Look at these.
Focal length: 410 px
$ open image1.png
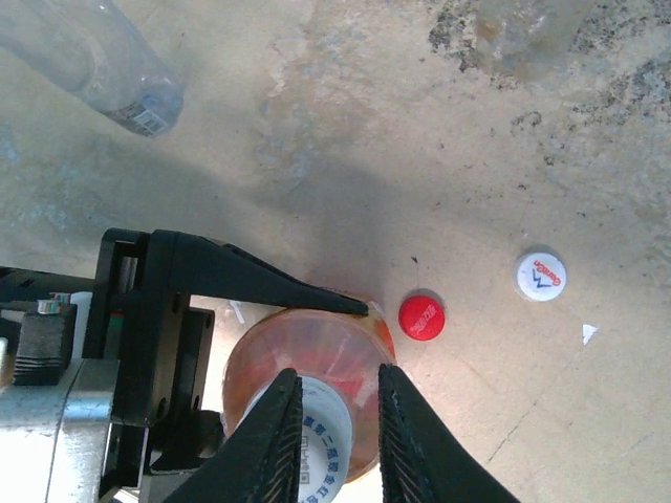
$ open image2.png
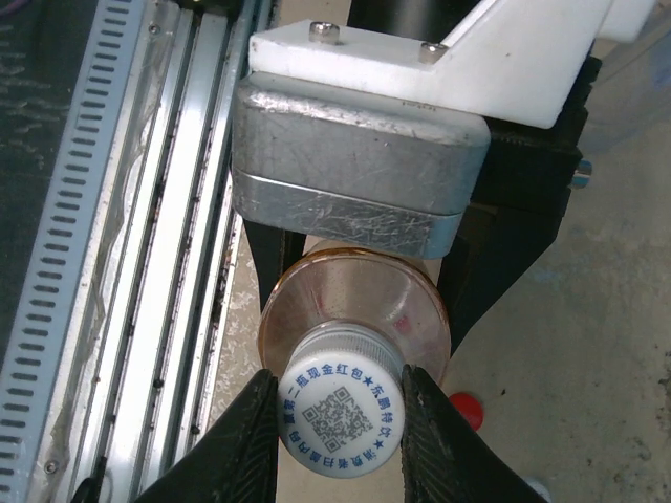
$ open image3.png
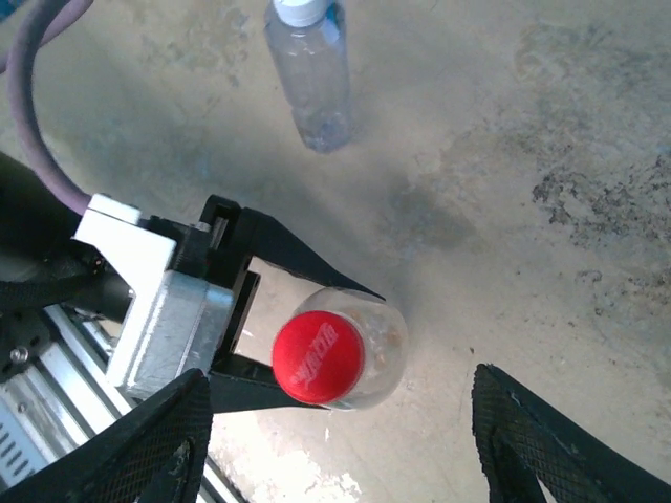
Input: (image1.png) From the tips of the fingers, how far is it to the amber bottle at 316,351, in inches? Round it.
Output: 2 in
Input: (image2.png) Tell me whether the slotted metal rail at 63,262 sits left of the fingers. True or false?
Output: true
